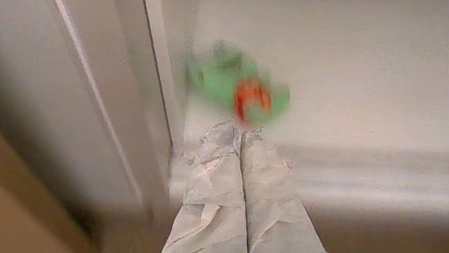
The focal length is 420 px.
| est. length of the green toy | 175 millimeters. |
| camera-to-green toy distance | 735 millimeters. |
